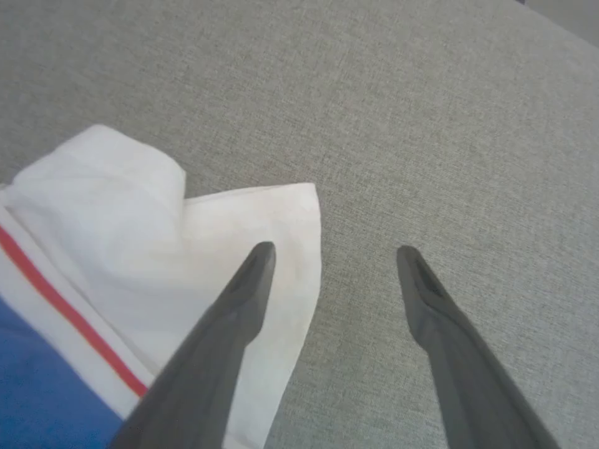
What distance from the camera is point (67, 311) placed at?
0.13m

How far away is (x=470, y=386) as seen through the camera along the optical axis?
0.06 meters

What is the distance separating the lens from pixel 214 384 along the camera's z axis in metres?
0.07

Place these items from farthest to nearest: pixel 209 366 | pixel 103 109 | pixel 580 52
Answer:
1. pixel 580 52
2. pixel 103 109
3. pixel 209 366

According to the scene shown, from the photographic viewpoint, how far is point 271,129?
0.15 meters

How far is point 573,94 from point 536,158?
5.8cm

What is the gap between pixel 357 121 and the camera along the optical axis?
0.15 metres

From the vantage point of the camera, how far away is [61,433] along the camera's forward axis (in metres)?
0.12

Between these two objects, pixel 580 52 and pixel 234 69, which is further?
pixel 580 52

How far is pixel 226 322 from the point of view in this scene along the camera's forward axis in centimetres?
7.7

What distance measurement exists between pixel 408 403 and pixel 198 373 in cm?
11.7

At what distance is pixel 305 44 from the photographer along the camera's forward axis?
0.521ft

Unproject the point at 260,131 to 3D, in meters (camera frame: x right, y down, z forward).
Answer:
(-0.018, -0.045, 0.149)

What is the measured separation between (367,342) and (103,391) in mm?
111

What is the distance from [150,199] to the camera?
12.9 centimetres

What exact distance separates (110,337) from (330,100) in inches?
5.71

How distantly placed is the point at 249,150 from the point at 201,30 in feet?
0.22

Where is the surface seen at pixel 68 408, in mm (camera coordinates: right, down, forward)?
(-89, 71, 123)

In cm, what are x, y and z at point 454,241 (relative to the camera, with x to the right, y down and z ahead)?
(7.9, 0.9, 15.0)

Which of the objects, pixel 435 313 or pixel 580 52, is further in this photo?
pixel 580 52

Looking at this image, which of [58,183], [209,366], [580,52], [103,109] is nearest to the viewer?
[209,366]

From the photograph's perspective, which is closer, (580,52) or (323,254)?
(323,254)

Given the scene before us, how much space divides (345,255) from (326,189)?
0.03 m
